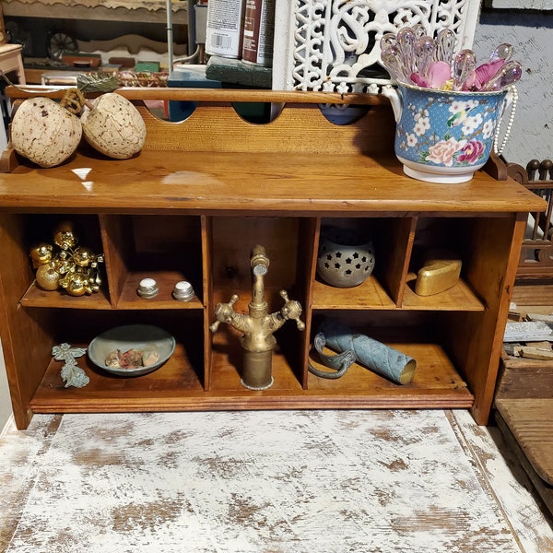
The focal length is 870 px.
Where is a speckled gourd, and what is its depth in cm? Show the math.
Location: (44, 132)
Edge pixels: (15, 112), (74, 150)
Apparent span = √((74 − 15)² + (150 − 112)²) = 70 px
True span ≈ 9.8 cm
Depth = focal length × true span / apparent span = 870 × 9.8 / 70 = 121.8 cm
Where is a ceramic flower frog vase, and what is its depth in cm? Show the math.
Location: (444, 130)
Edge pixels: (395, 135), (497, 125)
Apparent span = √((497 − 395)² + (135 − 125)²) = 102 px
True span ≈ 14.4 cm
Depth = focal length × true span / apparent span = 870 × 14.4 / 102 = 122.8 cm
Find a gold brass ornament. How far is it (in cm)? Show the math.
Location: (66, 264)
Edge pixels: (40, 242), (98, 290)
Apparent span = √((98 − 40)² + (290 − 242)²) = 75 px
True span ≈ 11.3 cm
Depth = focal length × true span / apparent span = 870 × 11.3 / 75 = 131.1 cm
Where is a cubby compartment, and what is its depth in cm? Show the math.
Location: (120, 386)
Edge pixels: (44, 366), (203, 357)
Apparent span = √((203 − 44)² + (366 − 357)²) = 159 px
True span ≈ 25.6 cm
Depth = focal length × true span / apparent span = 870 × 25.6 / 159 = 140.1 cm
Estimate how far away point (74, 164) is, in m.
1.29
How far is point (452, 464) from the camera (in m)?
1.28
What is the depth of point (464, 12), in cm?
132.1
